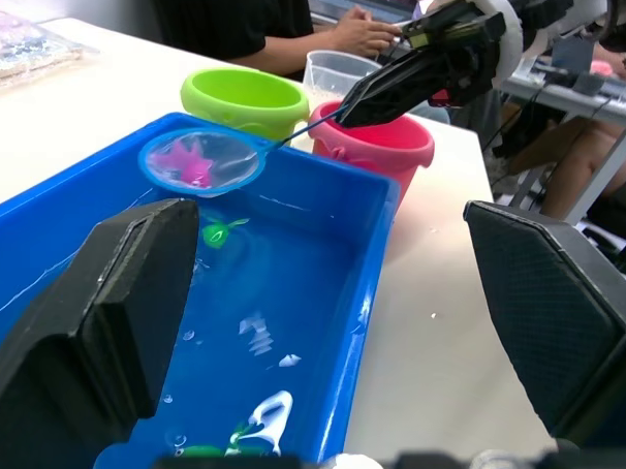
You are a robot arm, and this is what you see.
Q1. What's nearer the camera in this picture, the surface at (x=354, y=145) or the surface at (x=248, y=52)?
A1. The surface at (x=354, y=145).

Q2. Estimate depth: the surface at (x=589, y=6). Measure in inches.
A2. 9.6 inches.

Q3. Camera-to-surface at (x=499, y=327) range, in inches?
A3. 3.3 inches.

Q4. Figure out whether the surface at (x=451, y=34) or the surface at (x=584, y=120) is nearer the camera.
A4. The surface at (x=451, y=34).

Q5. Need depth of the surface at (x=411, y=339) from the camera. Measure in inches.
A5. 10.9 inches.

